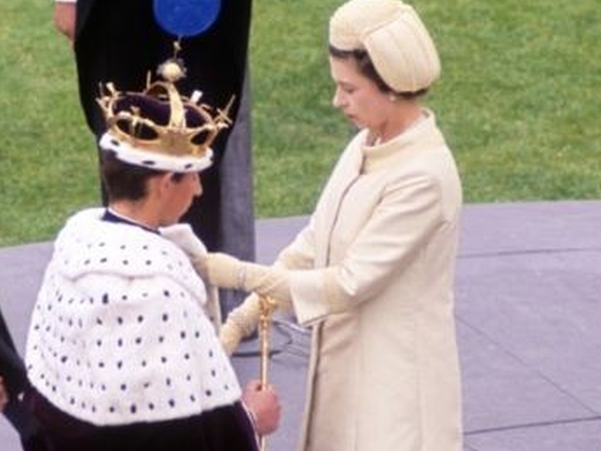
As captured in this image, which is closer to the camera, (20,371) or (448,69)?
(20,371)

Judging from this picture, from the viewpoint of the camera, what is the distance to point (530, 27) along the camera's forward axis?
24.9 metres

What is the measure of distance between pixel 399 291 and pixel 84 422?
1.43m

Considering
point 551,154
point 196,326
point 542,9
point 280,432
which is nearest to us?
point 196,326

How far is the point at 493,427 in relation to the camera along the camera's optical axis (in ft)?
47.6

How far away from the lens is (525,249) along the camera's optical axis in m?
17.6

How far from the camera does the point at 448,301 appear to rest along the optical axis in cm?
1105

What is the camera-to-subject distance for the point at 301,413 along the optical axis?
47.9 ft

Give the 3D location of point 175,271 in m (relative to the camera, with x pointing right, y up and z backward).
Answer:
(-0.26, -0.09, -9.61)

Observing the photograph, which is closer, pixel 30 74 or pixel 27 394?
pixel 27 394

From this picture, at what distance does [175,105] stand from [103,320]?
0.64 m

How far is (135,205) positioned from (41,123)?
39.9 feet

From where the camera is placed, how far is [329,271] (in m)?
10.9

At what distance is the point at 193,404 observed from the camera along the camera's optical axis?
377 inches

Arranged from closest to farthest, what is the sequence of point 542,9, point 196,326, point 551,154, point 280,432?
1. point 196,326
2. point 280,432
3. point 551,154
4. point 542,9

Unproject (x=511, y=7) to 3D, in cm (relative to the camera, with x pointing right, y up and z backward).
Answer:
(114, 118, -2560)

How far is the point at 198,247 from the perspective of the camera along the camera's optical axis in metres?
10.8

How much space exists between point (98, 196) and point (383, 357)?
9033 mm

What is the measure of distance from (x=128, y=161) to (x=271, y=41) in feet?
48.6

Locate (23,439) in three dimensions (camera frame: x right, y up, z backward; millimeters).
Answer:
(-603, -466, -10234)

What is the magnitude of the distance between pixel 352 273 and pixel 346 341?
1.27 feet

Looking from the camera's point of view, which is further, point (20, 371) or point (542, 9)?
point (542, 9)

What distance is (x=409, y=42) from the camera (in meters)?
10.6
